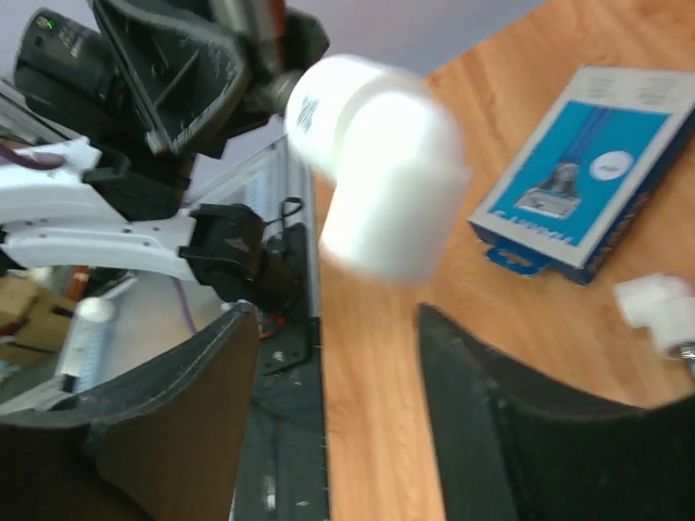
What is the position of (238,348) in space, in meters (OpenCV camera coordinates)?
(-0.027, 0.022, 0.117)

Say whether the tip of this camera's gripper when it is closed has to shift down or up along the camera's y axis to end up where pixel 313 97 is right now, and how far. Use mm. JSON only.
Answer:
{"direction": "up", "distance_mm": 74}

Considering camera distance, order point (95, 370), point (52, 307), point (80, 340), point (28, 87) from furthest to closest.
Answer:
point (52, 307)
point (80, 340)
point (95, 370)
point (28, 87)

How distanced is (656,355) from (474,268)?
0.163 meters

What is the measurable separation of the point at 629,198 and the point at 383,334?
0.244 meters

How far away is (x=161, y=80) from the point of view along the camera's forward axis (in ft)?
0.734

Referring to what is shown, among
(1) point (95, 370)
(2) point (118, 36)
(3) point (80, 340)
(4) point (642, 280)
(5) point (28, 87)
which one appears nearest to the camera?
(2) point (118, 36)

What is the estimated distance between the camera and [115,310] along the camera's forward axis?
0.823 metres

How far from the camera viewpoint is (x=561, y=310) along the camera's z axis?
378 millimetres

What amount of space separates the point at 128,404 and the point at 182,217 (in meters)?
0.429

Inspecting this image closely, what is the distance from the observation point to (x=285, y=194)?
68.3 cm

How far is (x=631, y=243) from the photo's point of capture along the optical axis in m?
0.371

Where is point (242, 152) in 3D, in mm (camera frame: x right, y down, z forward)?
(-178, -183, 786)

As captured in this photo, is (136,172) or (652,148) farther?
(652,148)

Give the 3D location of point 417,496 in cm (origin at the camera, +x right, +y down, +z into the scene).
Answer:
(5.6, 18.9, 37.4)

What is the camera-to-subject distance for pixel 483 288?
0.428m

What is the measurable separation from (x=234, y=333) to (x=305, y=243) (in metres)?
0.488

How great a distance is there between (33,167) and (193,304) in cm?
34.0

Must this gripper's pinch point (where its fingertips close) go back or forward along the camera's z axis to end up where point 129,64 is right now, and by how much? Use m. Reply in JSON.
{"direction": "forward", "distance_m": 0.074}

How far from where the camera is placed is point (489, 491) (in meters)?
0.080

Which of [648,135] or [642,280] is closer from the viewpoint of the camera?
[642,280]

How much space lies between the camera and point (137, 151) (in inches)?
13.49

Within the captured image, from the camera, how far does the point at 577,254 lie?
1.175ft

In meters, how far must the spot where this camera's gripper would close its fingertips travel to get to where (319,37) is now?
0.109

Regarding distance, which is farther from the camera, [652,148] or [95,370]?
[95,370]

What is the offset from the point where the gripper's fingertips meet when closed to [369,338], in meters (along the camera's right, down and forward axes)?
(0.031, 0.062, 0.327)

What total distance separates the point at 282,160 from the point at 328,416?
16.63 inches
